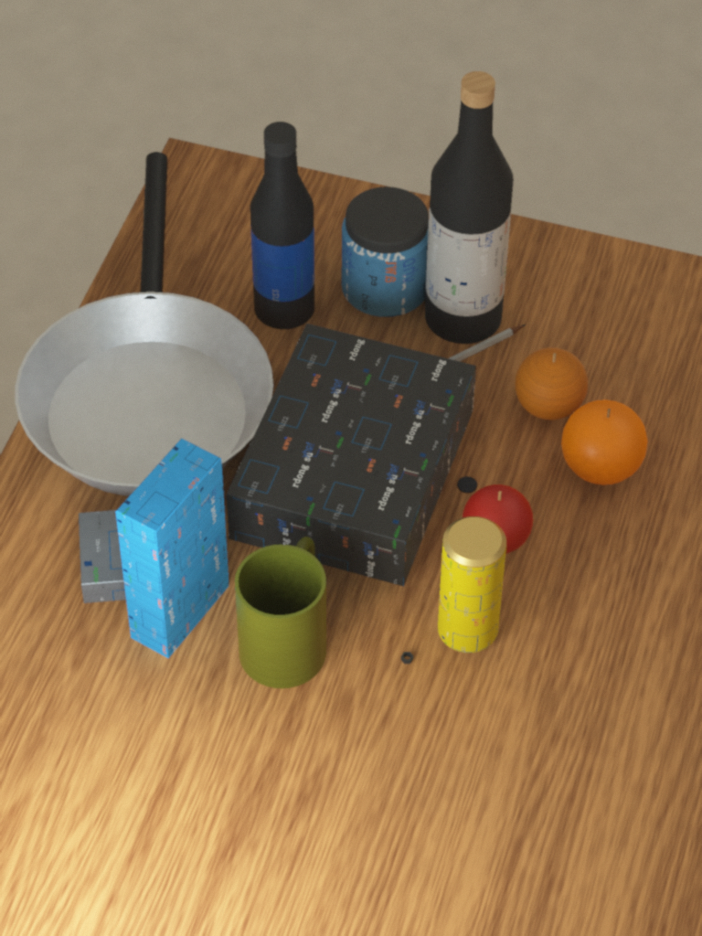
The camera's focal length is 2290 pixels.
* **the box @ (174, 547) z-depth:** 190 cm
* **the jar @ (385, 251) depth estimate:** 218 cm
* **distance from camera to the pencil @ (486, 344):** 222 cm
